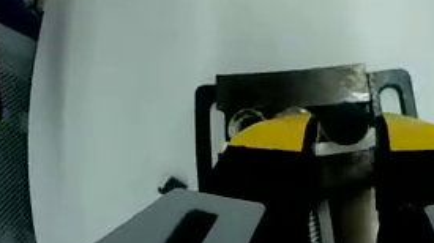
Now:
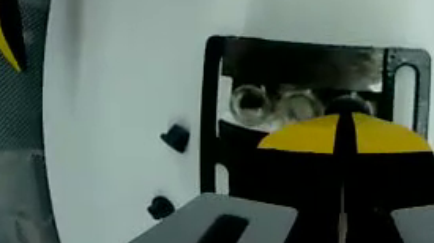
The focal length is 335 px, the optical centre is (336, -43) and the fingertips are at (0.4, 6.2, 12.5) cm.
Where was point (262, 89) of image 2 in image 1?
[258, 112]
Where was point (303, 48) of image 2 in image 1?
[289, 74]
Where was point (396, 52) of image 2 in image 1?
[377, 75]
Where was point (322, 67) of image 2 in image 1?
[311, 86]
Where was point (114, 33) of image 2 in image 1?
[99, 90]
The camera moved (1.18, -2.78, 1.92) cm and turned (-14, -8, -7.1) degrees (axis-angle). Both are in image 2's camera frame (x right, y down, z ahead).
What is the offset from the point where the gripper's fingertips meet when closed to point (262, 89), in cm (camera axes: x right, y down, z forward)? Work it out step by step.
In image 1: (258, 112)
Lens distortion: large, but it mostly cancels out here
Corrected for the turn = (258, 112) rotated by (14, 8, 7.1) degrees = (298, 12)
Parallax in y = 12 - 89 = -77 px
Pixels from centre = 12 - (-43) = 55 px
Depth = (focal length * move down - pixels from centre * move ahead) / parallax = (335 * (-2.78) - 55 * 1.92) / (-77) = (-931.3 - 105.6) / (-77) = -1036.9 / (-77) = 13.5 cm
Right of the camera ~ -3.2 cm
Down from the camera ~ 5.7 cm
From the fingertips = (right, down, depth) - fingertips = (-3.2, 5.7, 13.5) - (0.4, 6.2, 12.5) = (-3.6, -0.5, 1.0) cm
Between the fingers? maybe
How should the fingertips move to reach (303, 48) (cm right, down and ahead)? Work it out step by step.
In image 1: (289, 74)
Lens distortion: small
Corrected for the turn = (289, 74) rotated by (14, 8, 7.1) degrees = (329, -16)
Parallax in y = -16 - 48 = -64 px
Pixels from centre = -16 - (-43) = 27 px
Depth = (focal length * move down - pixels from centre * move ahead) / parallax = (335 * (-2.78) - 27 * 1.92) / (-64) = (-931.3 - 51.84) / (-64) = -983.14 / (-64) = 15.4 cm
Right of the camera = (x - centre x) * depth / focal length = (303 - 336) * 15.4 / 335 = -1.5 cm
Down from the camera = (y - centre y) * depth / focal length = (48 - (-43)) * 15.4 / 335 = 4.2 cm
From the fingertips = (right, down, depth) - fingertips = (-1.5, 4.2, 15.4) - (0.4, 6.2, 12.5) = (-1.9, -2.0, 2.9) cm
Between the fingers? no
